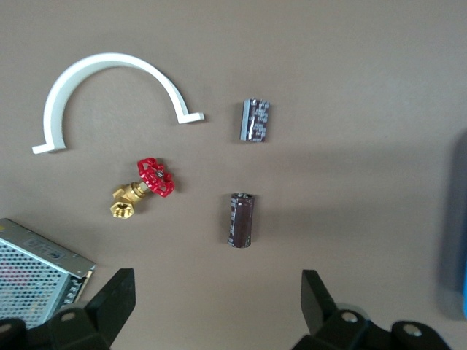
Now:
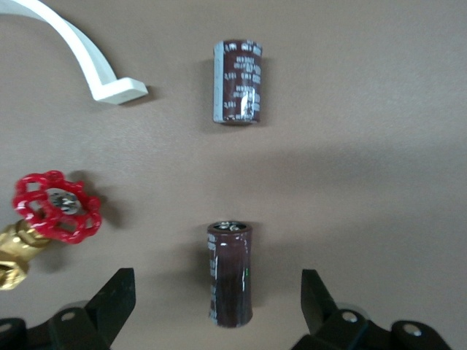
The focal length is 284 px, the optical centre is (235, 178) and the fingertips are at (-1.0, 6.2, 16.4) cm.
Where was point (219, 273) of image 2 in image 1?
[236, 219]
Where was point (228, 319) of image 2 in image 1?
[239, 243]
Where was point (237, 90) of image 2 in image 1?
[254, 126]
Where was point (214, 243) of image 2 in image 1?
[235, 203]
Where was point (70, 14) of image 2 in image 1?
[166, 72]
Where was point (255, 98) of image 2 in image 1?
[263, 129]
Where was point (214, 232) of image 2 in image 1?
[235, 197]
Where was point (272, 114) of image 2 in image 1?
[272, 136]
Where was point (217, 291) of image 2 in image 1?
[234, 228]
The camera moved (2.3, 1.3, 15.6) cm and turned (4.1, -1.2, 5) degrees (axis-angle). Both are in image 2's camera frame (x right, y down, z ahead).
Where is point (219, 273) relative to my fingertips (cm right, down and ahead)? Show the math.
Same point in image 1: (236, 219)
Lens distortion: small
Without the rotation = (236, 219) rotated by (-4.1, 1.2, -5) degrees = (247, 239)
Parallax in y = 239 - 273 = -34 px
Pixels from centre = 239 - 178 = 61 px
Depth = (focal length × move down - pixels from centre × move ahead) / parallax = (284 × 1.3 - 61 × 15.6) / (-34) = (369.2 - 951.6) / (-34) = -582.4 / (-34) = 17.1 cm
Right of the camera = (x - centre x) × depth / focal length = (219 - 235) × 17.1 / 284 = -1.0 cm
Down from the camera = (y - centre y) × depth / focal length = (273 - 178) × 17.1 / 284 = 5.7 cm
Offset = (right, down, depth) - fingertips = (-1.0, 5.7, 17.1) - (-1.0, 6.2, 16.4) = (0.0, -0.5, 0.7) cm
Between the fingers? maybe
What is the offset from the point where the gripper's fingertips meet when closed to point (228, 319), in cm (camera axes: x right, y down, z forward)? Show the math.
Same point in image 1: (239, 243)
Lens distortion: small
Without the rotation = (239, 243) rotated by (-4.1, 1.2, -5) degrees = (252, 264)
Parallax in y = 264 - 319 = -55 px
Pixels from centre = 264 - 178 = 86 px
Depth = (focal length × move down - pixels from centre × move ahead) / parallax = (284 × 1.3 - 86 × 15.6) / (-55) = (369.2 - 1341.6) / (-55) = -972.4 / (-55) = 17.7 cm
Right of the camera = (x - centre x) × depth / focal length = (228 - 235) × 17.7 / 284 = -0.4 cm
Down from the camera = (y - centre y) × depth / focal length = (319 - 178) × 17.7 / 284 = 8.8 cm
Offset = (right, down, depth) - fingertips = (-0.4, 8.8, 17.7) - (-1.0, 6.2, 16.4) = (0.6, 2.6, 1.3) cm
Between the fingers? no
